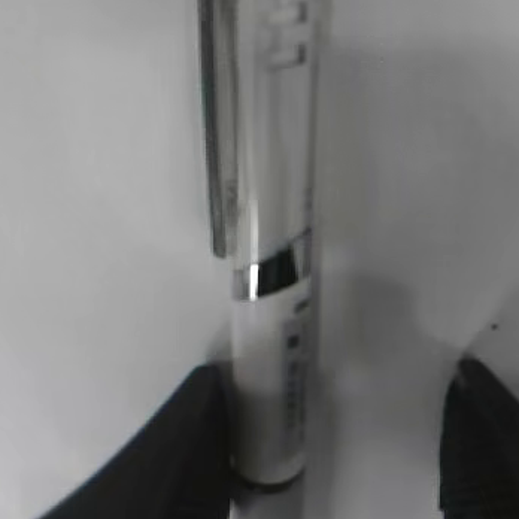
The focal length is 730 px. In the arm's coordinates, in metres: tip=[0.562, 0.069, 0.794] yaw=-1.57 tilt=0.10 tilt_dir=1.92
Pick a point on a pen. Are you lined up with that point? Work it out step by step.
Pen: at (272, 276)
Where the gripper would land: (331, 384)
Offset right in the picture ≈ -0.008 m
Offset up in the picture ≈ 0.025 m
Picture right, in the arm's axes = (cos(yaw), sin(yaw)) = (cos(-1.57), sin(-1.57)) = (0.001, -1.000)
Picture up, in the arm's axes = (-sin(yaw), cos(yaw)) = (1.000, 0.001)
Move = offset right * picture right + offset up * picture up = -0.008 * (0.001, -1.000) + 0.025 * (1.000, 0.001) = (0.025, 0.008) m
Goal = tip + move = (0.562, 0.069) + (0.025, 0.008) = (0.587, 0.077) m
Distance to move = sqrt(0.025^2 + 0.008^2) = 0.026 m
Lined up (within 0.02 m)? 0.026 >= 0.02, so no
